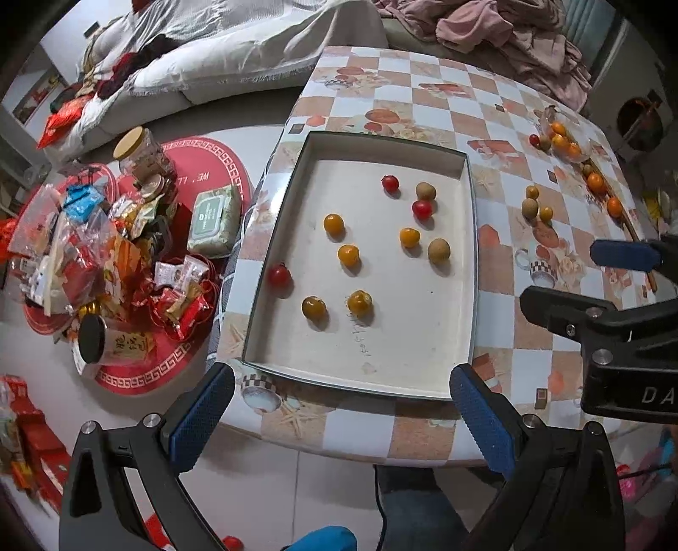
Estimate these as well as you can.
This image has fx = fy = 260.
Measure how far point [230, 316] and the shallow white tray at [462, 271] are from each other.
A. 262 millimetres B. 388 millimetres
A
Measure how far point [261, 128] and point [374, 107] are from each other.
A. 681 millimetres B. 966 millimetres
B
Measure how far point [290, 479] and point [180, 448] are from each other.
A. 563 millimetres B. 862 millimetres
B
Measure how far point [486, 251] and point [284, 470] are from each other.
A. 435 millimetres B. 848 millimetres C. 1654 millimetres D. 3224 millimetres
B
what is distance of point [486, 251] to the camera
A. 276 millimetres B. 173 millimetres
A
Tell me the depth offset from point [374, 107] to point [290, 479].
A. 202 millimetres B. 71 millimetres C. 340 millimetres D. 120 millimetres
C
